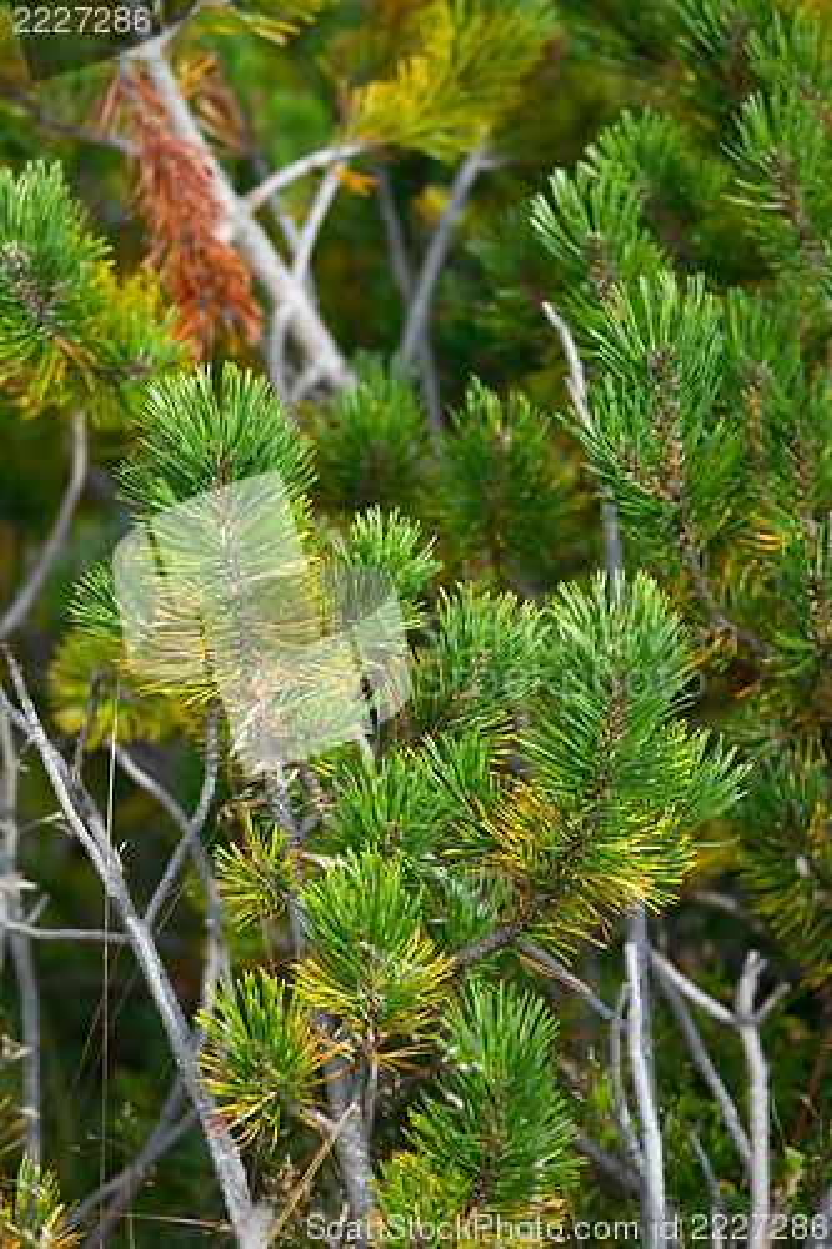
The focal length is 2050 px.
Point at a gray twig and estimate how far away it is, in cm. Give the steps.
Pixel: (253, 228)
Edges: (148, 43), (346, 385)
Apparent size = √((346 − 148)² + (385 − 43)²) = 395 px
True size ≈ 21.8 cm
Distance from the camera = focal length × true size / apparent size = 2050 × 21.8 / 395 = 113.1 cm
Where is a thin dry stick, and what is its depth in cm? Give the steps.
Pixel: (633, 918)
Edges: (550, 311), (663, 1240)
Apparent size = √((663 − 550)² + (1240 − 311)²) = 936 px
True size ≈ 37.2 cm
Distance from the camera = focal length × true size / apparent size = 2050 × 37.2 / 936 = 81.5 cm
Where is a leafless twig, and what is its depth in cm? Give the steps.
Pixel: (438, 253)
Edges: (403, 363), (480, 146)
Apparent size = √((480 − 403)² + (363 − 146)²) = 230 px
True size ≈ 13.8 cm
Distance from the camera = focal length × true size / apparent size = 2050 × 13.8 / 230 = 123.0 cm
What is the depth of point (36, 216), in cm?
89.4
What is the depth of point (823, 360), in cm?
98.9
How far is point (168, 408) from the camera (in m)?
0.793
